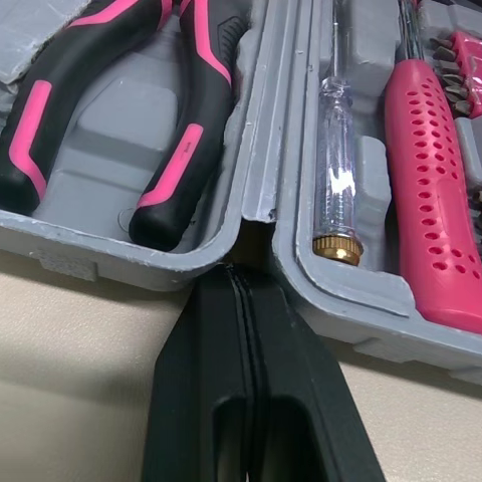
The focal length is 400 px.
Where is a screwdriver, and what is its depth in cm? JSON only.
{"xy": [443, 271], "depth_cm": 8.8}
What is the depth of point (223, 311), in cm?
7.0
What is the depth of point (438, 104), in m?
0.123
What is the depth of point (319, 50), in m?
0.118
